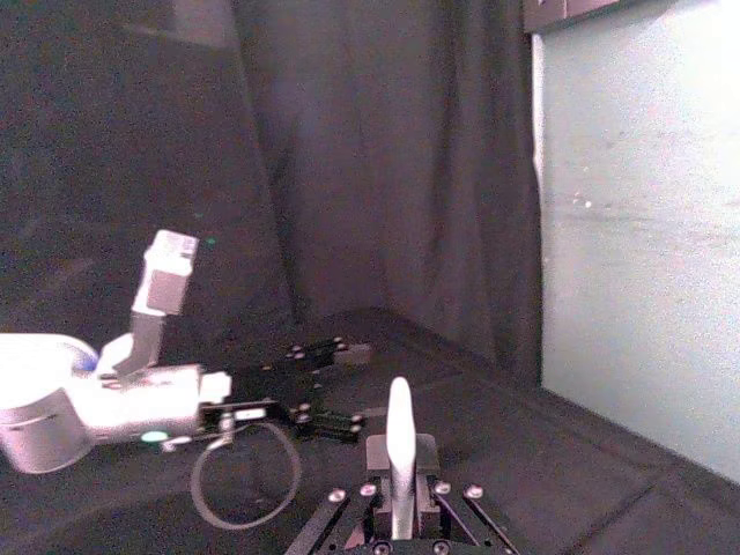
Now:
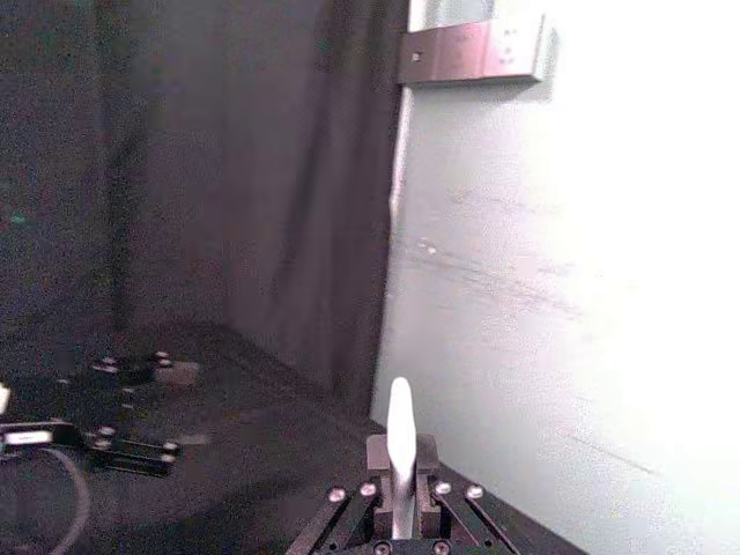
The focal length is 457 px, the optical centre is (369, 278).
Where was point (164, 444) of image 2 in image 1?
[352, 416]
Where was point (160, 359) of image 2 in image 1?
[336, 343]
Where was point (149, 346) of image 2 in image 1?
[326, 333]
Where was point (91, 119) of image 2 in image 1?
[251, 146]
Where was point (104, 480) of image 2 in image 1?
[309, 447]
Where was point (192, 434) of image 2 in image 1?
[373, 407]
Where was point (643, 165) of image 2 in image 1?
out of view
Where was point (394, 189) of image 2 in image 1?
[536, 146]
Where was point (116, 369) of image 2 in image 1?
[303, 355]
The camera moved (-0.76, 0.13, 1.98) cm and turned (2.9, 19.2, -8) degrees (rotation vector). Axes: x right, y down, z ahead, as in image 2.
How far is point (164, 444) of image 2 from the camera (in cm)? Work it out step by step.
Match in image 1: (352, 416)
Lens distortion: small
Corrected for the turn = (352, 416) rotated by (-2.9, -19.2, 8) degrees = (166, 439)
Shift in y = 439 − 444 = -5 px, too small to triangulate
Estimated depth ≈ 32.6 cm
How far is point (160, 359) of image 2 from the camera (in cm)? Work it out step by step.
Match in image 1: (336, 343)
Lens distortion: small
Corrected for the turn = (336, 343) rotated by (-2.9, -19.2, 8) degrees = (160, 357)
Shift in y = 357 − 359 = -2 px, too small to triangulate
Estimated depth ≈ 38.7 cm
